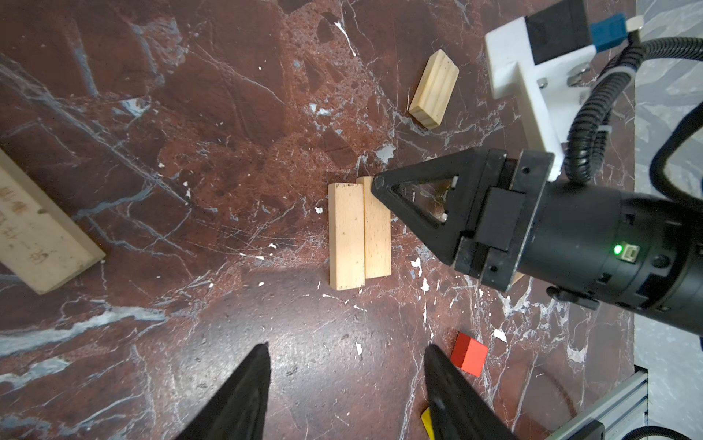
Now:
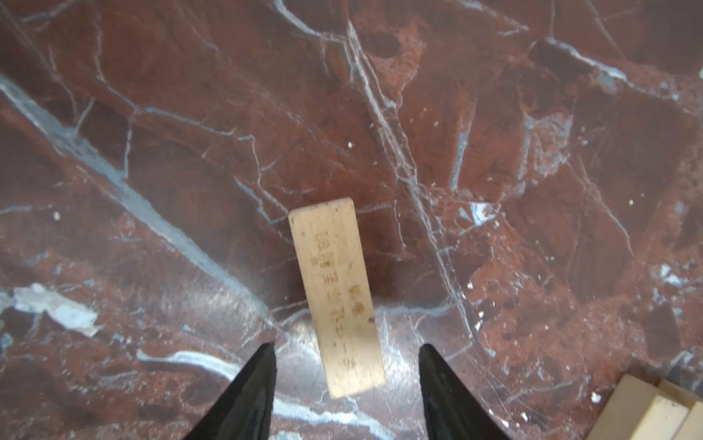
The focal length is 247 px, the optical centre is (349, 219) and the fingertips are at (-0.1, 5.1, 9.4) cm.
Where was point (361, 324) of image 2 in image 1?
[31, 218]
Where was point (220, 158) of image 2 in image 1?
out of view
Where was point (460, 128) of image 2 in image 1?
[72, 45]
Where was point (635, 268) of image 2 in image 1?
[291, 111]
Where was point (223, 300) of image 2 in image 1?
out of view
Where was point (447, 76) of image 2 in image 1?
[31, 6]
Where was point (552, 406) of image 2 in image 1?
[290, 229]
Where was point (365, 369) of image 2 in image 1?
[62, 255]
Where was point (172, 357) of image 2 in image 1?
out of view
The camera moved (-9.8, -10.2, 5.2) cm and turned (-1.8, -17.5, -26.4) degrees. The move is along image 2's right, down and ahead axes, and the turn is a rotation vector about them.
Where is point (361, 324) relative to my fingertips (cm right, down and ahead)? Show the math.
Same point in image 1: (31, 218)
Lens distortion: small
Corrected for the turn = (31, 218) rotated by (1.8, 17.5, 26.4) degrees = (200, 119)
Shift in y = 119 - 324 = -205 px
Pixels from centre = 119 - 219 = -100 px
Depth = (focal length * move down - pixels from centre * move ahead) / shift = (247 * (-10.2) - (-100) * 5.2) / (-205) = (-2519.4 - (-520)) / (-205) = -1999.4 / (-205) = 9.8 cm
Right of the camera ≈ 0.5 cm
Down from the camera ≈ 3.9 cm
Offset = (right, down, depth) - fingertips = (0.5, 3.9, 9.8) - (-0.1, 5.1, 9.4) = (0.6, -1.2, 0.4) cm
Between the fingers? maybe
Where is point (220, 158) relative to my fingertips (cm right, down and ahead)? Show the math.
Same point in image 1: out of view, so can't triangulate
Estimated depth ≈ 9.9 cm
Right of the camera = (x - centre x) * depth / focal length = (220 - 349) * 9.9 / 247 = -5.2 cm
Down from the camera = (y - centre y) * depth / focal length = (158 - 219) * 9.9 / 247 = -2.4 cm
Offset = (right, down, depth) - fingertips = (-5.2, -2.4, 9.9) - (-0.1, 5.1, 9.4) = (-5.1, -7.5, 0.5) cm
Between the fingers? no
